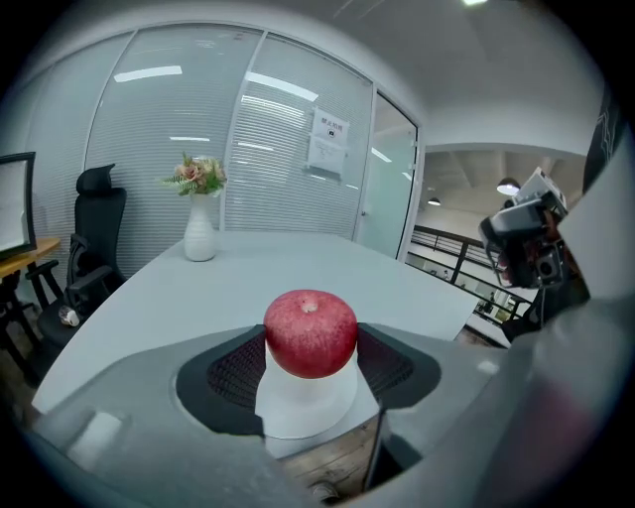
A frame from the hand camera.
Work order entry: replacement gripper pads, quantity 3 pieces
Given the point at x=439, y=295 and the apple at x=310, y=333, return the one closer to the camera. the apple at x=310, y=333
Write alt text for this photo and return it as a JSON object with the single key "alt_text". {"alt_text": "A gripper holds a red fruit in front of a white table with a vase of flowers in an office."}
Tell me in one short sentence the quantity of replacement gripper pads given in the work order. The work order lists 3 pieces.
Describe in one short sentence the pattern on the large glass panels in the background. The glass panels have fine horizontal stripes across them.
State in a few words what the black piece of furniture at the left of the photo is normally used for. Sitting at a desk
